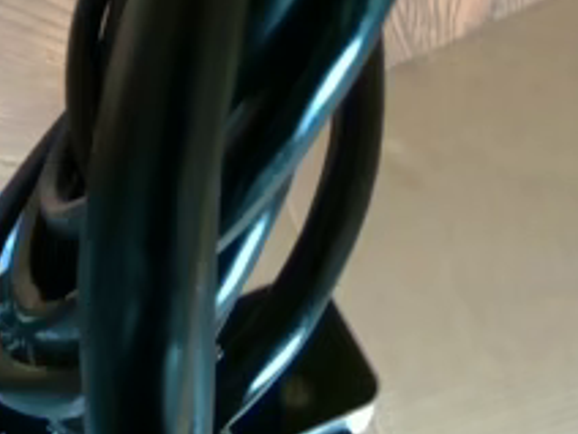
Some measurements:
Prompt: What is the distance between the camera and point x=483, y=1 in cm?
Response: 72.3

Prompt: What's the range from the camera to point x=552, y=31 in cm?
Response: 77.6

Prompt: Could you estimate how far point x=497, y=36 is from the camera in cm?
Response: 78.7

Prompt: Compare point x=336, y=397 with point x=576, y=75: which one is closer to the camera?
Response: point x=336, y=397

Prompt: How far off is point x=383, y=432 from whoever took this picture in cm?
Response: 79.7

